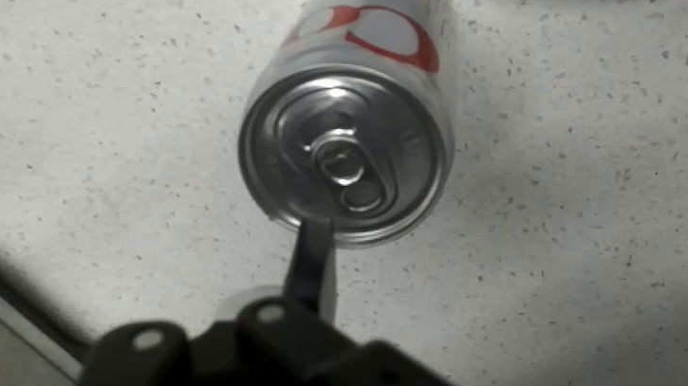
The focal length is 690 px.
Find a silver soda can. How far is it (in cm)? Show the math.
Location: (344, 141)
Opposite edges: (268, 63), (453, 133)
Size in the image = √((453 - 268)² + (133 - 63)²) = 198 px
True size ≈ 4.9 cm
Distance from the camera = focal length · true size / size in the image = 690 · 4.9 / 198 = 17.1 cm
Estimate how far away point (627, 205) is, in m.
0.298
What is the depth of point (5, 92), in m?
0.296
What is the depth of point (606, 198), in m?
0.298
